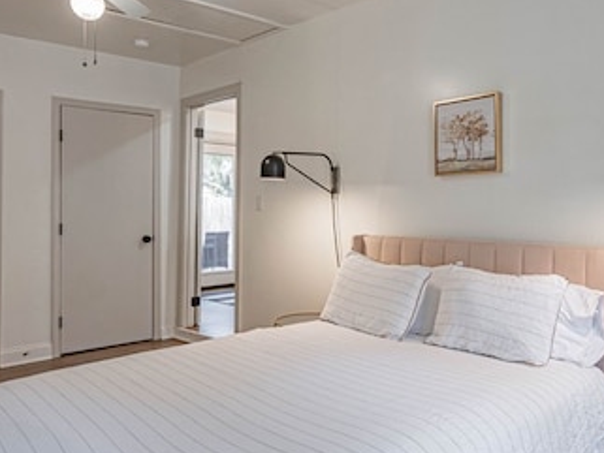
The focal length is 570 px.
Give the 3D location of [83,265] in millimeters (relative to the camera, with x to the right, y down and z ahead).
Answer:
(-1775, 315, 5062)

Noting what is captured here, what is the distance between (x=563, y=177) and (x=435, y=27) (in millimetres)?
1165

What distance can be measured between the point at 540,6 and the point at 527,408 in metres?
1.89

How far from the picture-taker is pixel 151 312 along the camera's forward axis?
17.7 feet

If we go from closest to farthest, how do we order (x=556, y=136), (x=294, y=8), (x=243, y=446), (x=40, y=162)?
(x=243, y=446) → (x=556, y=136) → (x=294, y=8) → (x=40, y=162)

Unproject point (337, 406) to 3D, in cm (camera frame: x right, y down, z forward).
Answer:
(12, 57, 185)

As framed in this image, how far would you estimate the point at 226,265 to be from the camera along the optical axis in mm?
8647

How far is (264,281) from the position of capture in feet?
14.4

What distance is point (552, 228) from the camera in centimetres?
261

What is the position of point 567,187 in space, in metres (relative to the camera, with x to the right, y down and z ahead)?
(1.25, -0.19, 2.54)

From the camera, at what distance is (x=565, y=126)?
2.54 m

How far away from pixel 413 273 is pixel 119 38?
3118 mm

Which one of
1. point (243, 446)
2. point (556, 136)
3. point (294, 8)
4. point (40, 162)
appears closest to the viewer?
point (243, 446)

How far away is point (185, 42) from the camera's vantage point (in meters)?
4.60

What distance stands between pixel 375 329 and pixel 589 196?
1192 millimetres

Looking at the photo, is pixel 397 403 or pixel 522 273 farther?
pixel 522 273

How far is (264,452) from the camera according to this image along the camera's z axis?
155cm

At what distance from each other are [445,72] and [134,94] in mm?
3126

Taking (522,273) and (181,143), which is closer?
(522,273)

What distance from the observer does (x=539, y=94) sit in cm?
264

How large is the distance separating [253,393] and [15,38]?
12.7 feet

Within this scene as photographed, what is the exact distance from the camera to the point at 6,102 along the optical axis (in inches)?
183

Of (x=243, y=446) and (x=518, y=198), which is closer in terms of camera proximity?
(x=243, y=446)
